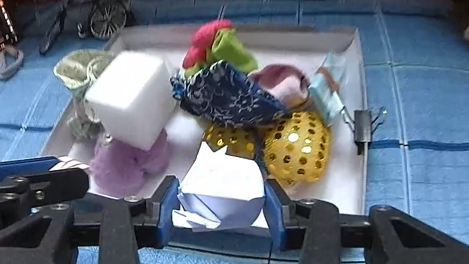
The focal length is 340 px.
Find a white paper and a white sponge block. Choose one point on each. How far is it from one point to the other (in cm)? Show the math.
White paper: pixel (218, 204), depth ~ 12.8 cm
White sponge block: pixel (132, 102), depth ~ 25.3 cm
Offset in the image plane ~ 7.8 cm
Depth offset = 25.3 - 12.8 = 12.5 cm
Distance = sqrt(offset in the image plane**2 + depth offset**2) = sqrt(7.8**2 + 12.5**2) = 14.7 cm
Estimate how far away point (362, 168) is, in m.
0.24
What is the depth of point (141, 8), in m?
0.51
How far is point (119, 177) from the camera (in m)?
0.28
